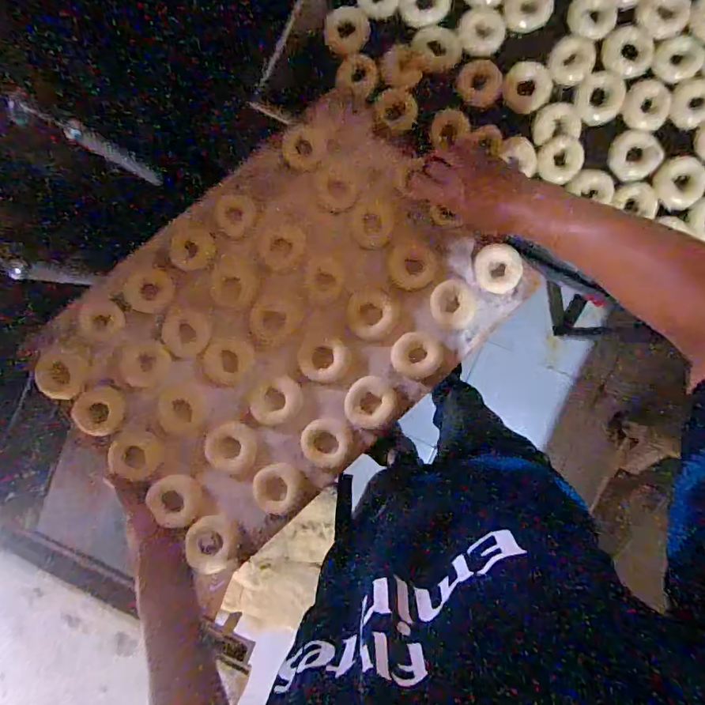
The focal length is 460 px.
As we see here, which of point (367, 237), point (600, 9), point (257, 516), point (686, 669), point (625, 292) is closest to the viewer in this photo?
point (686, 669)

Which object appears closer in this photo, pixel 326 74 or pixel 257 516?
pixel 257 516

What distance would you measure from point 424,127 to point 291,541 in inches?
49.87

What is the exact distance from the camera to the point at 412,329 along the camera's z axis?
2.023ft

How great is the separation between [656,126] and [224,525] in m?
0.855

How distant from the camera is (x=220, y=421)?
610 mm

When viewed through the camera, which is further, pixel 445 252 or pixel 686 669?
pixel 445 252

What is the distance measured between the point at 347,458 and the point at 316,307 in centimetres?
20.7

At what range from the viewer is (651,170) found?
0.707 m

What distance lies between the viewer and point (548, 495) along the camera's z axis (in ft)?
1.682

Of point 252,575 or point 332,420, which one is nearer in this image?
point 332,420

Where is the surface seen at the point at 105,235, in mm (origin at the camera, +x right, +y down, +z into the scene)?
(-350, -165, 646)

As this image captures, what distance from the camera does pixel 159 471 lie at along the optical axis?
595 mm

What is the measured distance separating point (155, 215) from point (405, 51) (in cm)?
46.7

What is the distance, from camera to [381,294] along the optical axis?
62.7cm

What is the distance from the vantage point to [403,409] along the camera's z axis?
0.608 meters

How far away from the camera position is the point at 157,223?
0.672 metres

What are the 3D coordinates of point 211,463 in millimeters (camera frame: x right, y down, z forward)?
(-185, 146, 599)

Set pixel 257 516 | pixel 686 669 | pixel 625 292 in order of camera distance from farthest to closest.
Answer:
pixel 257 516 > pixel 625 292 > pixel 686 669

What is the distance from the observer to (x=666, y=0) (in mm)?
690

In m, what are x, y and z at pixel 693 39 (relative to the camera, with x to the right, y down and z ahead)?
(0.509, -0.468, 0.682)

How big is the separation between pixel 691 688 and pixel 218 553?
0.480 metres

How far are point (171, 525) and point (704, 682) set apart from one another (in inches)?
21.31
